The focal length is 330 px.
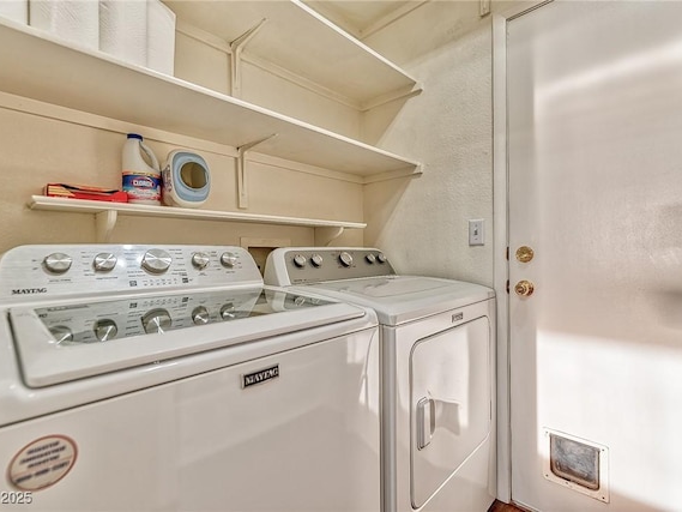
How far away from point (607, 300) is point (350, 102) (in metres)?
1.76

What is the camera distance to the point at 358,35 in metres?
2.18

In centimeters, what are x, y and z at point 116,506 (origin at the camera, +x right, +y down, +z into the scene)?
(-35, 39, 53)

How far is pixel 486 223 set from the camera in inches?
64.5

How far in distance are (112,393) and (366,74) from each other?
1.89 m

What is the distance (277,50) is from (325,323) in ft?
4.75

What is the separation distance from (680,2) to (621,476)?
5.83ft

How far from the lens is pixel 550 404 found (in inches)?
57.4

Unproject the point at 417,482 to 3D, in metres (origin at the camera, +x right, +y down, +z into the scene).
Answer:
(0.25, 0.75, 1.10)

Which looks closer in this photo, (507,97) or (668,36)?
(668,36)

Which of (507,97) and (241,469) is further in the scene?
(507,97)

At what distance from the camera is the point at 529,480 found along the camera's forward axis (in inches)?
59.3

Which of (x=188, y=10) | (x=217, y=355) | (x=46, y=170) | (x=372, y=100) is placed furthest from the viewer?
(x=372, y=100)

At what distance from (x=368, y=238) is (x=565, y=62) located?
4.29 feet

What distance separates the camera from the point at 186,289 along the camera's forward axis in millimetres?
1176

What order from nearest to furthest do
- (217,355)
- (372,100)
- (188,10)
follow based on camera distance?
(217,355), (188,10), (372,100)

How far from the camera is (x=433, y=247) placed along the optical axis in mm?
1839

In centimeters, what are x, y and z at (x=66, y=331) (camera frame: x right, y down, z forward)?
(-56, 15, 70)

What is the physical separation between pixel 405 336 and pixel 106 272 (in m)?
0.95

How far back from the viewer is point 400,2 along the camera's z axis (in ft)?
6.35

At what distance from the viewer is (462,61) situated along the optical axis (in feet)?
5.66

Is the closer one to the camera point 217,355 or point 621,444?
point 217,355

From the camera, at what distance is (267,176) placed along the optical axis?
1.73 m
